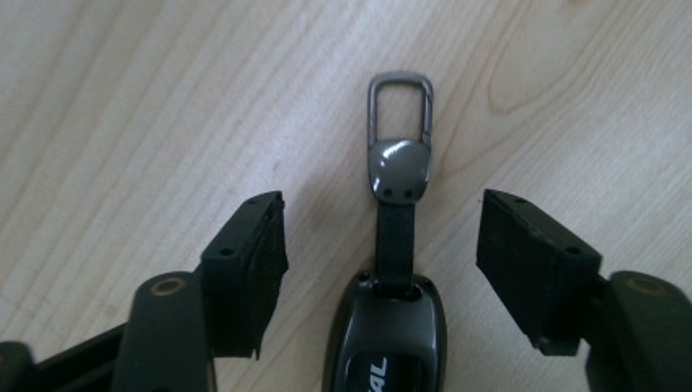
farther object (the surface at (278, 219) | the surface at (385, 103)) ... the surface at (385, 103)
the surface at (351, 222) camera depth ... 128 millimetres
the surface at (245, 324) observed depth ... 70 millimetres
